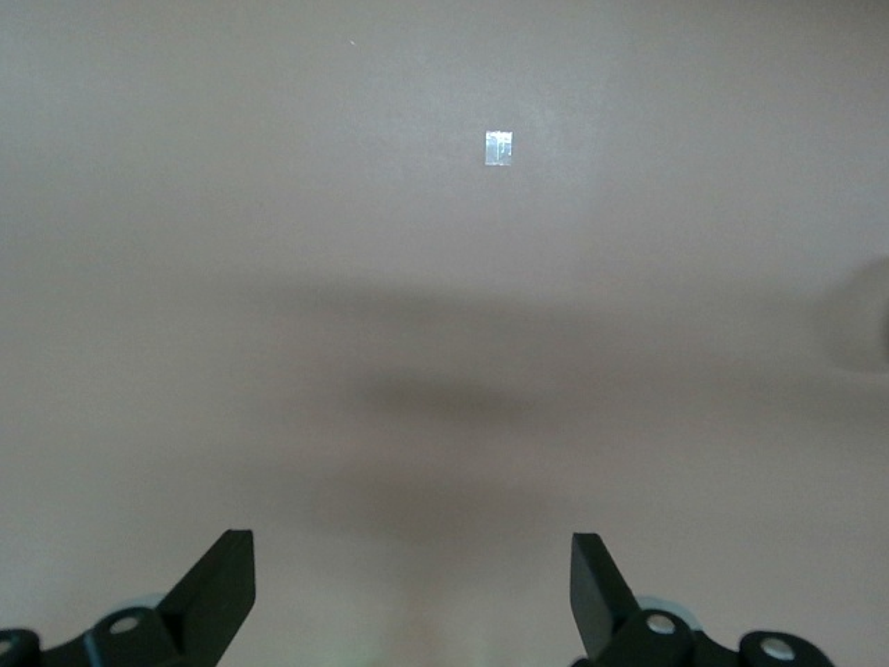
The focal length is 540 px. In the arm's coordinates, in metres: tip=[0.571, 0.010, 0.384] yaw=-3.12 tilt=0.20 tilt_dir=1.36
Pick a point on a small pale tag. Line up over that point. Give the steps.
Small pale tag: pixel (500, 147)
Where the gripper would land: (455, 293)
Error right in the picture ≈ 0.044 m
Error up in the picture ≈ 0.136 m
Picture right, in the arm's axes = (cos(yaw), sin(yaw)) = (cos(-3.12), sin(-3.12)) = (-1.000, -0.022)
Picture up, in the arm's axes = (-sin(yaw), cos(yaw)) = (0.022, -1.000)
Move = error right × picture right + error up × picture up = 0.044 × (-1.000, -0.022) + 0.136 × (0.022, -1.000) = (-0.041, -0.137) m
Goal = tip + move = (0.571, 0.010) + (-0.041, -0.137) = (0.530, -0.127) m
Length of the move = √((-0.041)² + (-0.137)²) = 0.143 m
Lined up before the move (within 0.02 m)? 0.143 ≥ 0.02, so no
